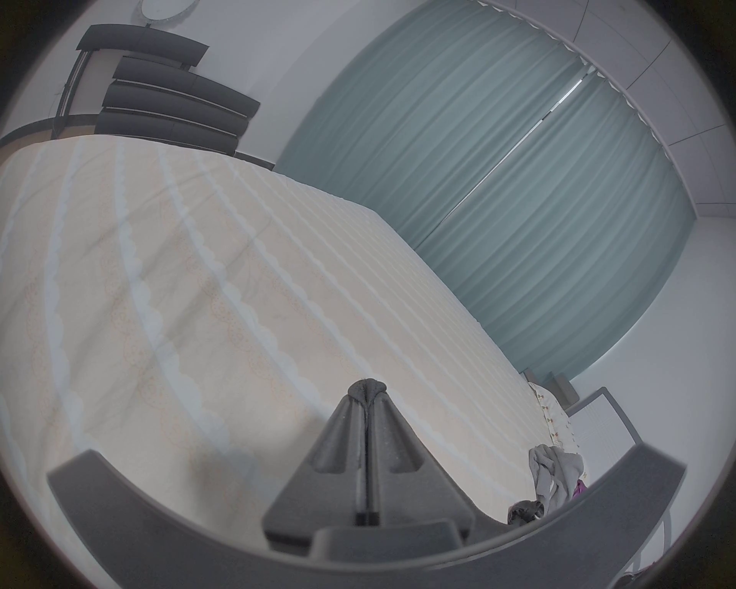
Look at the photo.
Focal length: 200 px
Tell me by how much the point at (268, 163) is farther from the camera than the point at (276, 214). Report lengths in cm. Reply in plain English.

Measured from the camera, the point at (268, 163) sits behind the point at (276, 214) by 135.6 cm.

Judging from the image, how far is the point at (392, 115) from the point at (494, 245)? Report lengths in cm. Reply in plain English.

The 3D distance between the point at (392, 115) and the point at (494, 245) comes to 123.7 cm.

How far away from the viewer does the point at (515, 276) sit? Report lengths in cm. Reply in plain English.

Measured from the camera, the point at (515, 276) is 116.9 cm away.

